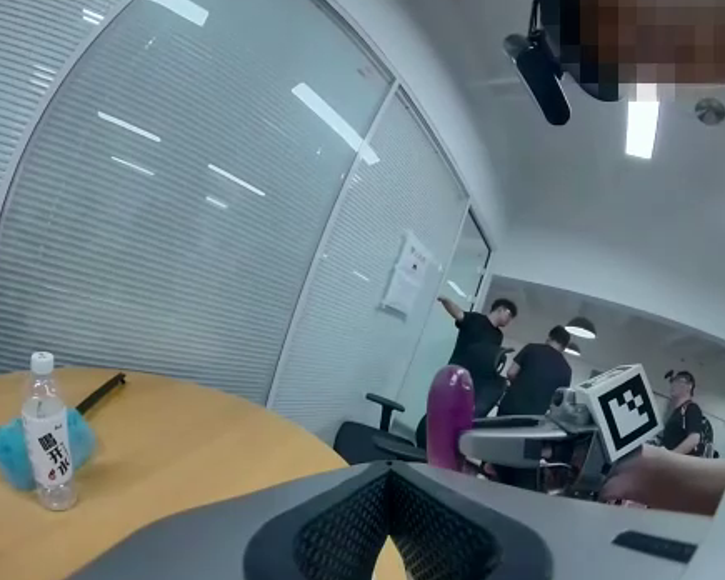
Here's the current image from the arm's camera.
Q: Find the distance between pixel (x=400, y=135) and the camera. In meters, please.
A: That's 1.3 m.
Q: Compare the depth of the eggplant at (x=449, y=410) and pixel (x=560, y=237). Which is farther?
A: Pixel (x=560, y=237), by depth.
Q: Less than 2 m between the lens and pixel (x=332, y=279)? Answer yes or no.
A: Yes
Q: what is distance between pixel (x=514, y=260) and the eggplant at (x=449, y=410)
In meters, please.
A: It comes to 2.8 m.
